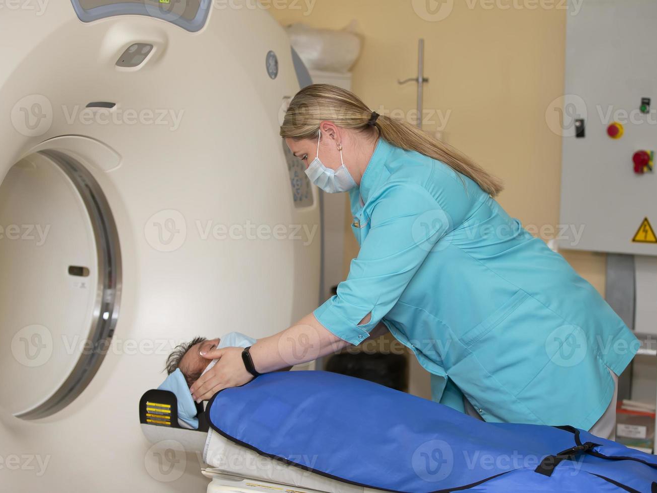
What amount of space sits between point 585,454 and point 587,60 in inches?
73.8

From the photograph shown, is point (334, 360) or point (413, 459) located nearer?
point (413, 459)

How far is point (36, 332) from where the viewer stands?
174 centimetres

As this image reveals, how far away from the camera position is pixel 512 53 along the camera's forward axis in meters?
2.91

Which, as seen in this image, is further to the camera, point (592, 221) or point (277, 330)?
point (592, 221)

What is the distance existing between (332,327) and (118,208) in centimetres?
75

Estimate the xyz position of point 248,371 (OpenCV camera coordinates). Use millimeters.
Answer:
(-159, 246, 1308)

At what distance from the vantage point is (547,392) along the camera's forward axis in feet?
4.30

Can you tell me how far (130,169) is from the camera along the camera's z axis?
1.64 metres

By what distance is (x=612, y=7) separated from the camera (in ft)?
8.17

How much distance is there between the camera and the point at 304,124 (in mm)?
1333

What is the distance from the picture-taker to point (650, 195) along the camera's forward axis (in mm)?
2523

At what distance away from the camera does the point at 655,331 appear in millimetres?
2696

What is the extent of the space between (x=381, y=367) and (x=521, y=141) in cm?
117

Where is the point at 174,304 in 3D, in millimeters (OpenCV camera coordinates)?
(-396, 148, 1698)

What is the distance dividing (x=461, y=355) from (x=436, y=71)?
1954 millimetres

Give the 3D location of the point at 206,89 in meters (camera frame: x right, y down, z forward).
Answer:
(-0.30, -0.38, 1.61)

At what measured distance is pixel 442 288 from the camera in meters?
1.34

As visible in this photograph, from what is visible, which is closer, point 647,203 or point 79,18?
point 79,18

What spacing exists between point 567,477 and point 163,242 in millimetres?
1102

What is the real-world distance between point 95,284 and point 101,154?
37 centimetres

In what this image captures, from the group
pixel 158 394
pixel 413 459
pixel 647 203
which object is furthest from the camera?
pixel 647 203

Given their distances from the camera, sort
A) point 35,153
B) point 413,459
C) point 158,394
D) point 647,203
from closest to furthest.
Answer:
point 413,459, point 158,394, point 35,153, point 647,203
